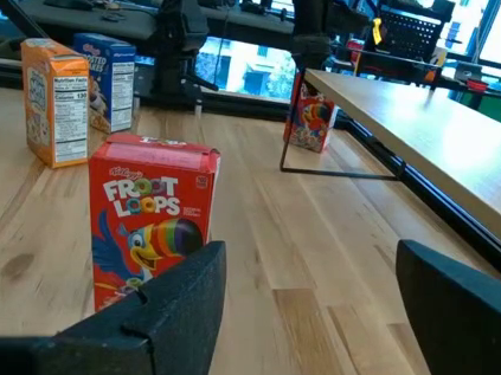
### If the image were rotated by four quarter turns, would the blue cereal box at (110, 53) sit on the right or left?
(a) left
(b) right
(a)

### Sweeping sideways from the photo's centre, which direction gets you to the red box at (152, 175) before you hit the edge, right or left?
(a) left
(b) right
(a)

